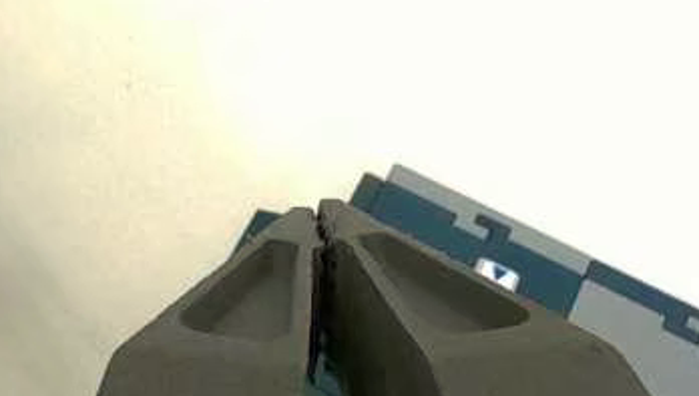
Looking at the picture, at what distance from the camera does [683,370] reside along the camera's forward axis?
40.1cm

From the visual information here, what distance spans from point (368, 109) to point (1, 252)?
0.686ft

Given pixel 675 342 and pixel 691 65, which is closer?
pixel 675 342

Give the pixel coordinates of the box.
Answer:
(625, 346)

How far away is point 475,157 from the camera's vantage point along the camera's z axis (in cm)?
47.0

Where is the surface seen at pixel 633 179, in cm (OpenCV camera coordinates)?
(15.0, -1.1, 47.4)

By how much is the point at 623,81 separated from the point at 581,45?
0.03 meters

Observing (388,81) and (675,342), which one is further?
(388,81)

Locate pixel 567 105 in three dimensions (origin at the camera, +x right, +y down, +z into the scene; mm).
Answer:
(121, -53, 491)

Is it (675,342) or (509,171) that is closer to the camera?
(675,342)

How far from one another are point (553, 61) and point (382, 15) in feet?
0.34

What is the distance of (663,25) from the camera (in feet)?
1.69

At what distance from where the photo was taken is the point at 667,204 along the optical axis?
1.542ft

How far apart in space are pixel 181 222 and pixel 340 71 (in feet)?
0.41

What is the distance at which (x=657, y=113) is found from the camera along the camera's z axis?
0.49 metres

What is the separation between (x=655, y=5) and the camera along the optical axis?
521 millimetres

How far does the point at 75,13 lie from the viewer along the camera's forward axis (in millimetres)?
489

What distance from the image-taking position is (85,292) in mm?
423
